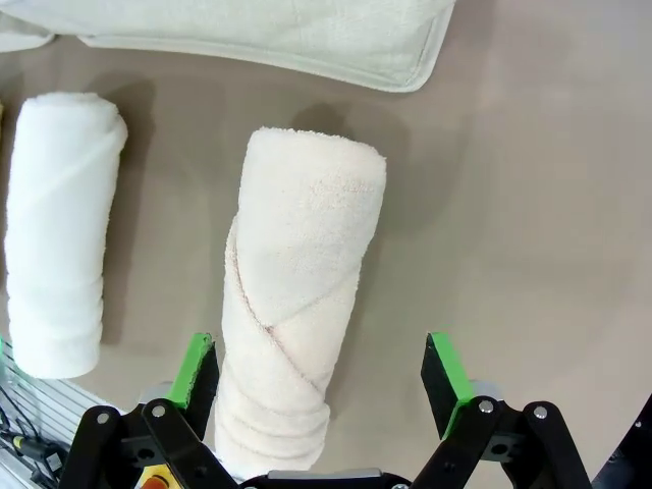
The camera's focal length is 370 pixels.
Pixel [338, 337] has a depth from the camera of 19.2 cm.
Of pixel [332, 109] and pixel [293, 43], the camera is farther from pixel [332, 109].
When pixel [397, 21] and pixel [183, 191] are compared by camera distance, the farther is pixel [183, 191].
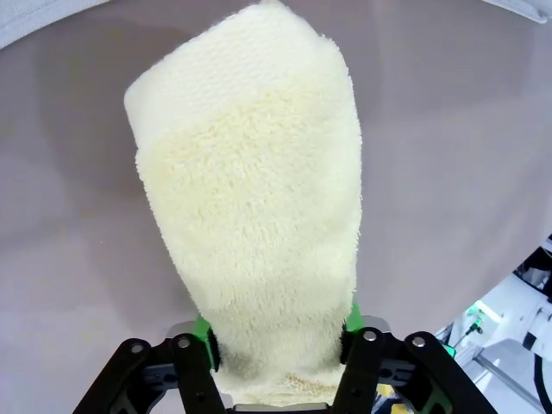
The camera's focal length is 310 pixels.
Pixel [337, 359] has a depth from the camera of 12.0 cm.
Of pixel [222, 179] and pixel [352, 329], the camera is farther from pixel [352, 329].
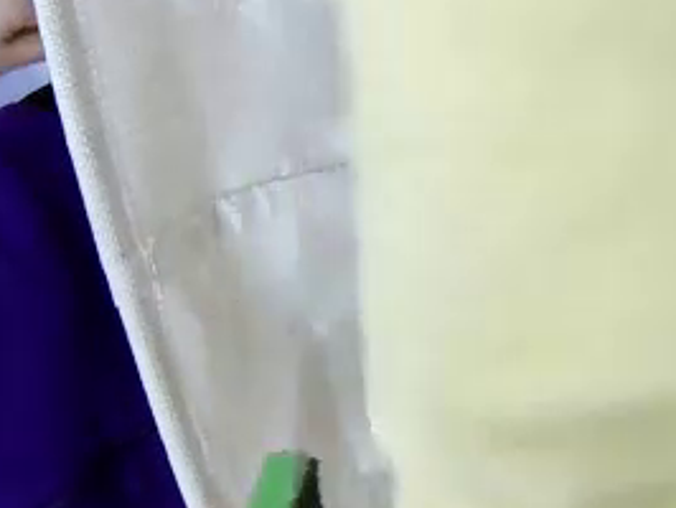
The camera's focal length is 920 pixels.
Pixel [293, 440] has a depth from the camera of 32.5 cm.
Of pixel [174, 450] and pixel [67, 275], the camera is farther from pixel [67, 275].
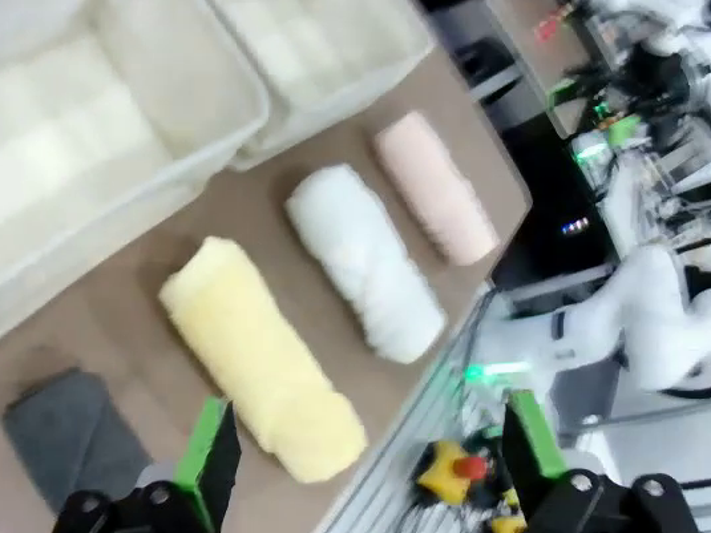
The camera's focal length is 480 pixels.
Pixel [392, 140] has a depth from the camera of 58.7 cm.
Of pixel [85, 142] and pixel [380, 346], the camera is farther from pixel [380, 346].
